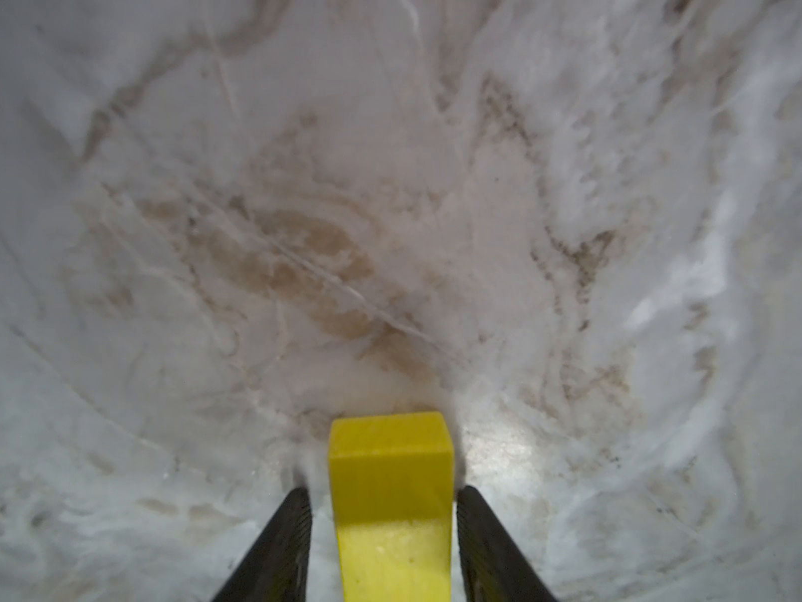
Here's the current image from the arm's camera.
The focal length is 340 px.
depth reading for the yellow block at (389, 453) ... 8cm
